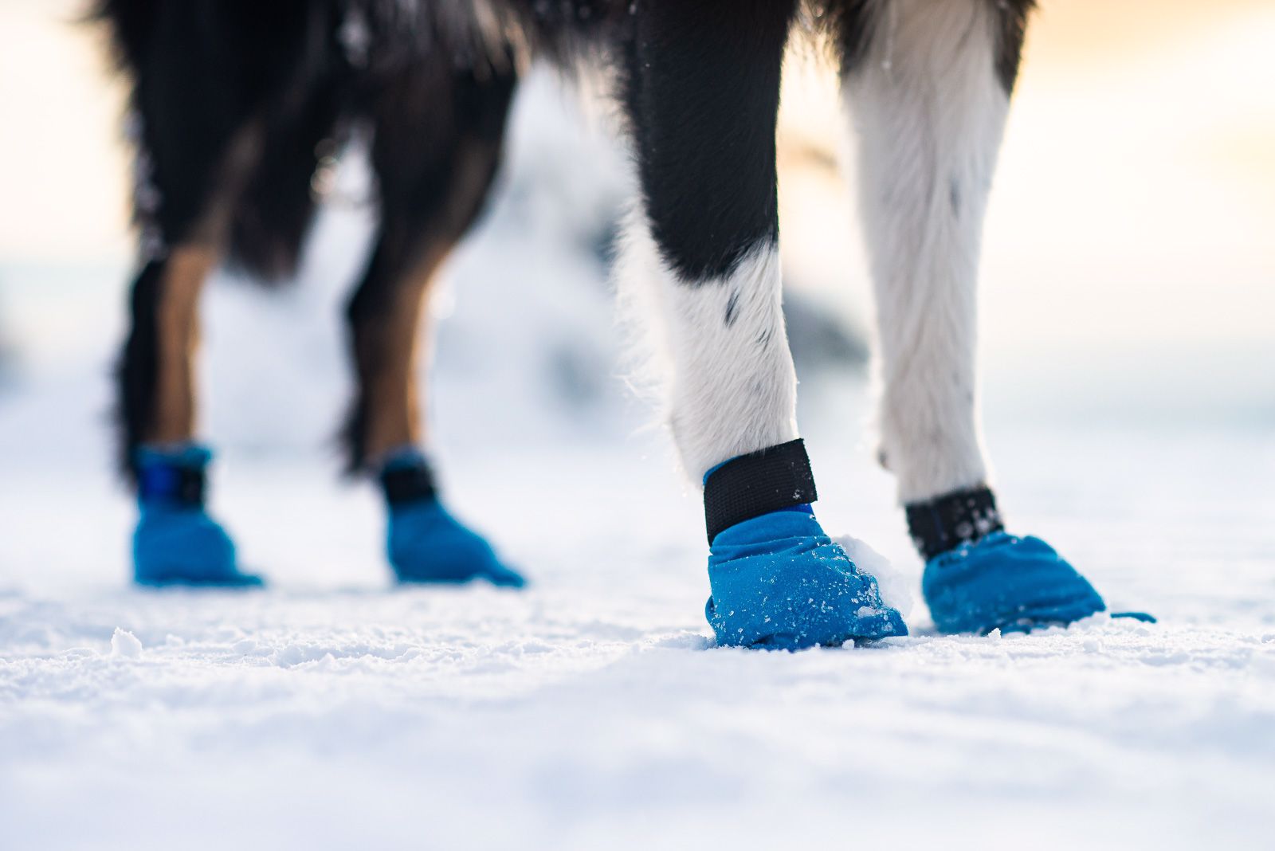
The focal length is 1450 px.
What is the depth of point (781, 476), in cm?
63.4
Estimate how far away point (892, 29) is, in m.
0.711
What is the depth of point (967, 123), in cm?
71.6
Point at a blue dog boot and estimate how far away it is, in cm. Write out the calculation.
Position in the image: (783, 562)
Endpoints: (724, 465), (832, 644)
Size in pixels = sqrt((832 - 724)^2 + (644 - 465)^2) = 209 px
True size: about 8.9 cm
Depth = focal length * true size / size in pixels = 1450 * 8.9 / 209 = 61.7 cm
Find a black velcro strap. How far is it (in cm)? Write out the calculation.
Position in the image: (758, 485)
Endpoints: (704, 511), (809, 461)
Size in pixels = sqrt((809 - 704)^2 + (511 - 461)^2) = 116 px
True size: about 5.1 cm
Depth = focal length * true size / size in pixels = 1450 * 5.1 / 116 = 63.7 cm
